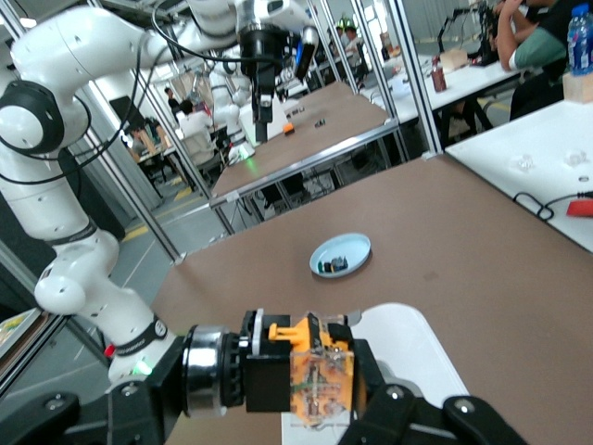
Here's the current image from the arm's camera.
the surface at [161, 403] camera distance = 11.9cm.
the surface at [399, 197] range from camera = 122.1cm.
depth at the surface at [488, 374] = 58.4cm.
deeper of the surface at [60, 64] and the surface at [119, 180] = The surface at [119, 180].
